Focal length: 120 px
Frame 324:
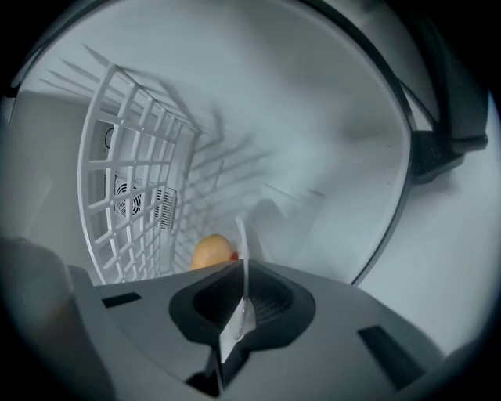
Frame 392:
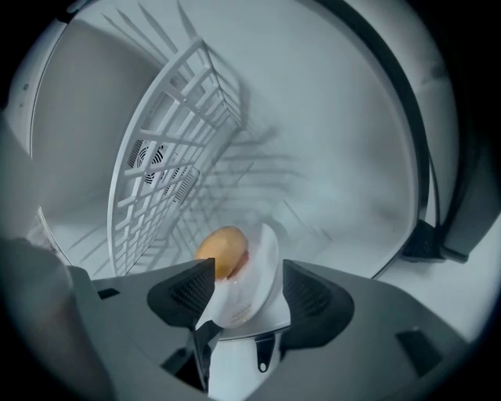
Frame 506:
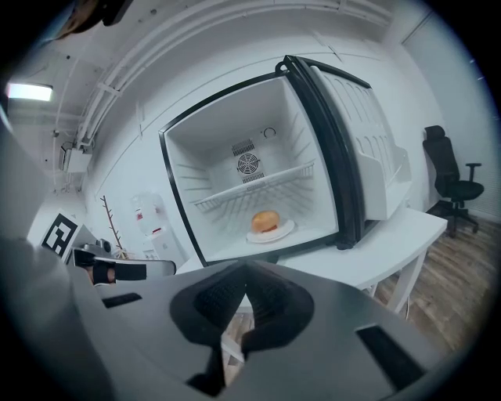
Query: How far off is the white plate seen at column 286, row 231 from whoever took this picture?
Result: About 328 mm.
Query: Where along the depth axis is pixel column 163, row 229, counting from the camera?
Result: About 1108 mm.
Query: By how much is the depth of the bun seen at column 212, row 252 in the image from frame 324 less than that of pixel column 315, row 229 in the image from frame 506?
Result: 157 mm.
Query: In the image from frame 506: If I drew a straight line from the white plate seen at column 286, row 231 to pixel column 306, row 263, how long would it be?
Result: About 105 mm.
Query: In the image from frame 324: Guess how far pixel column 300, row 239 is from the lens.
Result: About 84 mm.
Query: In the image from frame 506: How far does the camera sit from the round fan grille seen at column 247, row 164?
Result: About 459 mm.
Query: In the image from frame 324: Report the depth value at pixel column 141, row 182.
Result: About 188 mm.
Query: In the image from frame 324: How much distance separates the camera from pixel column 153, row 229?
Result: About 172 mm.
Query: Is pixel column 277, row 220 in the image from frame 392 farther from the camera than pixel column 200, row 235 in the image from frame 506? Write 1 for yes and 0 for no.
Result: 0
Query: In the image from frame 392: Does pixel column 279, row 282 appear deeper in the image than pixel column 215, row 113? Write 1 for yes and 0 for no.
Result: 0
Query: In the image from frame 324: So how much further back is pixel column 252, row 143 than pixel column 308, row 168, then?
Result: About 67 mm.
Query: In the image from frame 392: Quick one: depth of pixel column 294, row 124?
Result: About 71 mm.
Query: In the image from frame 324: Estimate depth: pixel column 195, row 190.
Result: About 220 mm.
